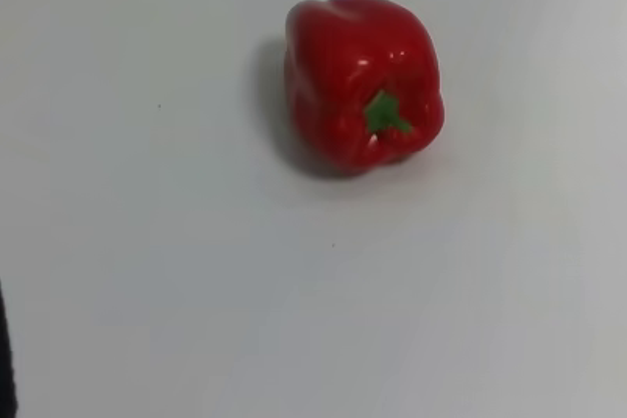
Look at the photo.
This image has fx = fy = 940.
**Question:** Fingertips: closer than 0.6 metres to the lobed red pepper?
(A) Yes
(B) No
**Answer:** A

